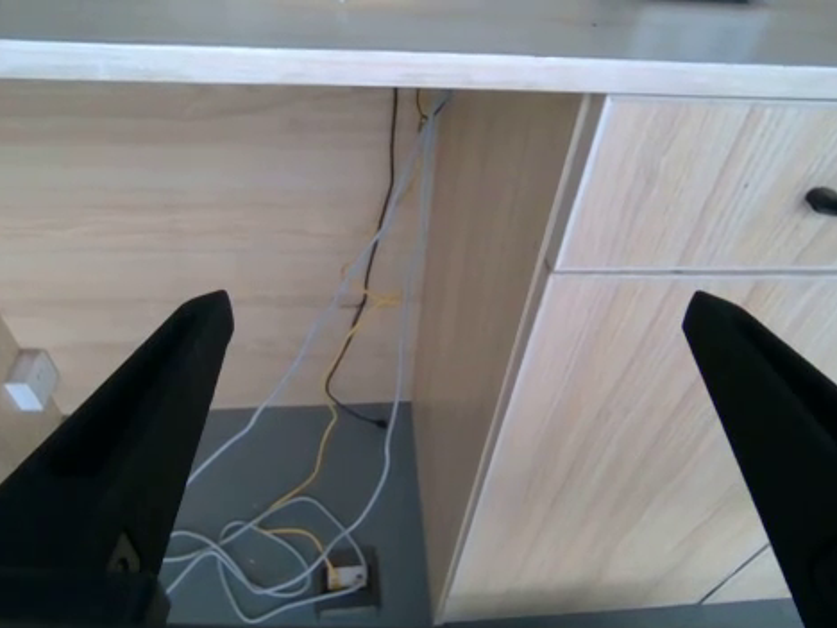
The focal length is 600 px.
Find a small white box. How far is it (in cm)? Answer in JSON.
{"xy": [33, 378], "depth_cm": 104.9}
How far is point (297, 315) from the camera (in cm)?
109.2
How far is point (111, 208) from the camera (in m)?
0.892
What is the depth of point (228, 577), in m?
1.062
